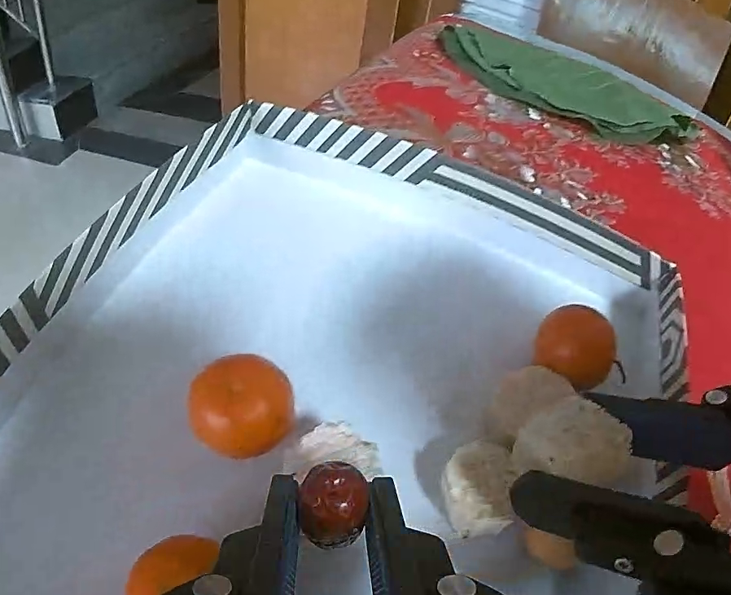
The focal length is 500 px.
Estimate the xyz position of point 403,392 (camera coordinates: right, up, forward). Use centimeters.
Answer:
(1.4, -3.3, 17.6)

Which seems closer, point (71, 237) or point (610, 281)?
point (610, 281)

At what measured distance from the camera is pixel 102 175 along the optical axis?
4.840ft

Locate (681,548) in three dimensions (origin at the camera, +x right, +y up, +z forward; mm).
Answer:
(70, -50, 82)

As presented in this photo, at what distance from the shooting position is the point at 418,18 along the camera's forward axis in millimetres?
949

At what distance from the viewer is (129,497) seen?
5.28 inches

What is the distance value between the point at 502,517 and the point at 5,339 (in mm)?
166

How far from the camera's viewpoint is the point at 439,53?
42.7 cm

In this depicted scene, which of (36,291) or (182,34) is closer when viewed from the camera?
(36,291)

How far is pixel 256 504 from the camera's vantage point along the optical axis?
5.54 inches

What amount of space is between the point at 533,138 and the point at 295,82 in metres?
0.894

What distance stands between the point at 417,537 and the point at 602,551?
0.048m

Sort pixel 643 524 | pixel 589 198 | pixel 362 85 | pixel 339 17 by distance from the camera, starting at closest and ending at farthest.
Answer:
pixel 643 524 < pixel 589 198 < pixel 362 85 < pixel 339 17

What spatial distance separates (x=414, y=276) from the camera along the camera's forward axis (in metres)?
0.215

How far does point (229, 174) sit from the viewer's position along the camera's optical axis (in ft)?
0.791

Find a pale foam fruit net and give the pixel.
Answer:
[340,444]

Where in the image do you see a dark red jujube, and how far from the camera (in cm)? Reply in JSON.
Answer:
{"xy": [332, 513], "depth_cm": 10.0}

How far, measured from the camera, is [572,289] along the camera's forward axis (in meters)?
0.227

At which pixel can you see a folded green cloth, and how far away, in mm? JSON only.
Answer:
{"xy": [564, 83], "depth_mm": 388}

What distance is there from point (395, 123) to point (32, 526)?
29.3 centimetres
